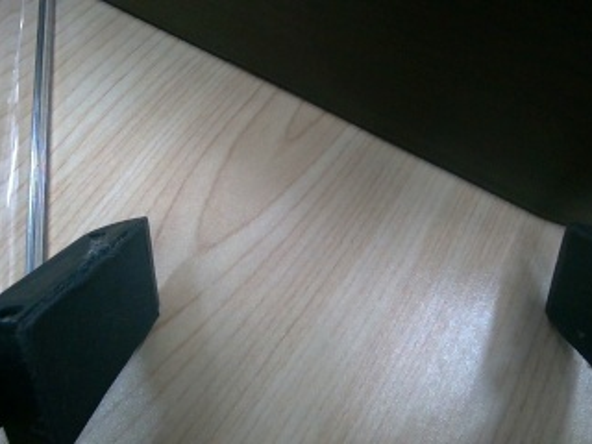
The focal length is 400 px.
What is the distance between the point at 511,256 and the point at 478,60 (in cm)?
5.0

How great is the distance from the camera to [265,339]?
0.303ft

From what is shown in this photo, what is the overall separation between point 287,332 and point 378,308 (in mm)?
22

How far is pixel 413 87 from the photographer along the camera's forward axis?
0.091m

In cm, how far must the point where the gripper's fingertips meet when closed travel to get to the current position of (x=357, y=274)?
1.6

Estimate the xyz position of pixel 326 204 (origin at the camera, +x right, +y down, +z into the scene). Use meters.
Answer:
(0.008, -0.005, 0.106)

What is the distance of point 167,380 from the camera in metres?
0.090

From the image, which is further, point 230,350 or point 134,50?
point 134,50

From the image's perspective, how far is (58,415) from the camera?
0.059 meters

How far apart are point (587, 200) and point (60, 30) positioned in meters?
0.164

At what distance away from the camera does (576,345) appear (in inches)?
3.06

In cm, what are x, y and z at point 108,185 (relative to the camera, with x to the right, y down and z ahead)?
(-5.1, -1.0, 11.1)

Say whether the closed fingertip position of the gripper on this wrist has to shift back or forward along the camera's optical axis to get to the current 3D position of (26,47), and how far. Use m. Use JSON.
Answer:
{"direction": "forward", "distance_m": 0.021}

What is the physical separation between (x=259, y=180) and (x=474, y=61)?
0.194ft

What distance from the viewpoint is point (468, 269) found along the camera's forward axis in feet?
0.320

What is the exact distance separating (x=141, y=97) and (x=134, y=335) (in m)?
0.077

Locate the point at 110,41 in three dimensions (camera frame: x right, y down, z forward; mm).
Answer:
(-61, -59, 135)

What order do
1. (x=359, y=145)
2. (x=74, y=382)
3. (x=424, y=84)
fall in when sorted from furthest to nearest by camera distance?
(x=359, y=145) > (x=424, y=84) > (x=74, y=382)

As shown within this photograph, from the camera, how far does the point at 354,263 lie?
0.099 metres

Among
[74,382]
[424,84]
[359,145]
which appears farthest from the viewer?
[359,145]

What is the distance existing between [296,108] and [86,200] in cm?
6.4

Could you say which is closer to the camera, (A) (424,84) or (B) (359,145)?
(A) (424,84)

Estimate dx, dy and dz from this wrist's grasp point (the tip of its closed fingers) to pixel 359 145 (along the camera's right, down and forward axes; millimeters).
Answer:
(3, -29, 1)

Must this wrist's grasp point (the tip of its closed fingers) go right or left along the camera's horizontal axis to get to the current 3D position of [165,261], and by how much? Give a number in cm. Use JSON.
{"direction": "left", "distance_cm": 4.7}

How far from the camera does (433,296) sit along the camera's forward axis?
95 mm

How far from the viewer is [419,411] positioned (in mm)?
85
